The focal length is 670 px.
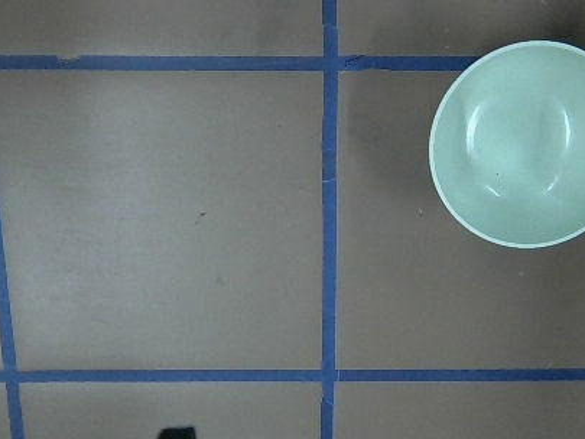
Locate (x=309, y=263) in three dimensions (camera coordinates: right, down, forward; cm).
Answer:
(1.3, 3.3, 50.7)

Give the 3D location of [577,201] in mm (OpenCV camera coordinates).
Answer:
(195, -12, 447)

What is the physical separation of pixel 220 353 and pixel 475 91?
0.901 feet

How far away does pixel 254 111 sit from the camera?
0.481 m

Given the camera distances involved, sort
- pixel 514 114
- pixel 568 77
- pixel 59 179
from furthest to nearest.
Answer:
pixel 59 179 > pixel 514 114 > pixel 568 77

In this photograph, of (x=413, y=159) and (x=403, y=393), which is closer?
(x=413, y=159)

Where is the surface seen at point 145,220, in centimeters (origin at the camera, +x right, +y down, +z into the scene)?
(-10.8, 0.0, 50.6)

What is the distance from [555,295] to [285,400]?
0.225m

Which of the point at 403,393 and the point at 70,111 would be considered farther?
the point at 403,393

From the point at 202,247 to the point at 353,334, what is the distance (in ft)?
0.433

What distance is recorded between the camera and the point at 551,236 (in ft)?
1.445

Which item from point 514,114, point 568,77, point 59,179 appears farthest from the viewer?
point 59,179

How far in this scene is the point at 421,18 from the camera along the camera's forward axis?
0.458m

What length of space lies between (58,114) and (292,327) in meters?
0.230

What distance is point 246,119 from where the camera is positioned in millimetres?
482

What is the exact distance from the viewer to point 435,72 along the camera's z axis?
1.532 feet

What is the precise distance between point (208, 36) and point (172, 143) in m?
0.080

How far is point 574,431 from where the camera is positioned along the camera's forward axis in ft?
1.733

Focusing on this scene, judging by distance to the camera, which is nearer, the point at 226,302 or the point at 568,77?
the point at 568,77

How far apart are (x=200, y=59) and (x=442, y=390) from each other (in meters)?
0.311

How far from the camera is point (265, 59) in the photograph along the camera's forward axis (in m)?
0.471

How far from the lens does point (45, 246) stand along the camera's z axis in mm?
515

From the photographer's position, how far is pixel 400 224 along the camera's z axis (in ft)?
1.625
